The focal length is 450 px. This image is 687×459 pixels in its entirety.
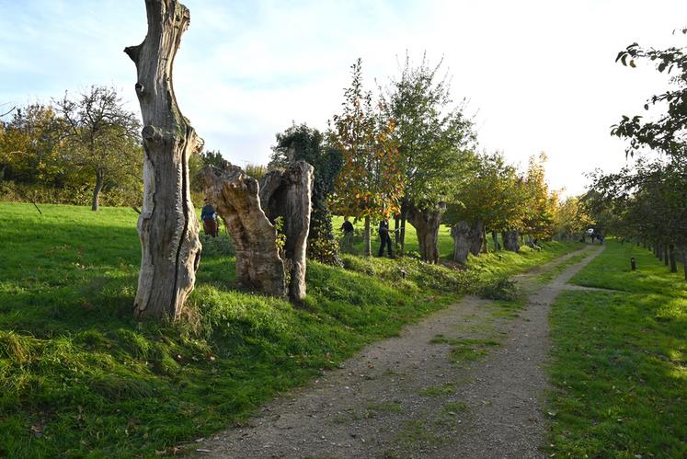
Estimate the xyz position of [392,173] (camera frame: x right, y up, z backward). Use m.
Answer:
(2.00, 2.31, -18.64)

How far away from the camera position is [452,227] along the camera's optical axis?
3006 cm

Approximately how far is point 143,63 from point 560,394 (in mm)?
9674

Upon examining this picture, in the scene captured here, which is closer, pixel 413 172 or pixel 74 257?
pixel 74 257

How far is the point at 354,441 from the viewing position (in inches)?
230

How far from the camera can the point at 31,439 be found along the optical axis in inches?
201

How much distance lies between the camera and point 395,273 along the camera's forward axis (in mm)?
18172

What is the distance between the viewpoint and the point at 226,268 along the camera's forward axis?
13867 mm

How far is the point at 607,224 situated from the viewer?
84.9ft

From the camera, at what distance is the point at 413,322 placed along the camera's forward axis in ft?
43.1

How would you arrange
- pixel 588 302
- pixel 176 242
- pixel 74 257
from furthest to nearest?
pixel 588 302, pixel 74 257, pixel 176 242

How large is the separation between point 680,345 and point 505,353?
5623mm

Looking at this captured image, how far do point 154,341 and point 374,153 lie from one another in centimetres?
1260

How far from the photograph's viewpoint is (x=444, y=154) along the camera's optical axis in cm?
2117

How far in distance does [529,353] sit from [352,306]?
481cm

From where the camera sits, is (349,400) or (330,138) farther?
(330,138)

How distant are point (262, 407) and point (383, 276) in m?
11.0

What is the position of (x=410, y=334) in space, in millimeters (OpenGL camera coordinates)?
(1752, -2736, -11836)

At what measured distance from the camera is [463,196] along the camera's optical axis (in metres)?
31.0

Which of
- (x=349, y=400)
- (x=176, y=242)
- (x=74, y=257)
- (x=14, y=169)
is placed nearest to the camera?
(x=349, y=400)

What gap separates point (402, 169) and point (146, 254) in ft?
45.4

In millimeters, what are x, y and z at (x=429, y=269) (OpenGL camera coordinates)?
(4026, -1861, -21344)
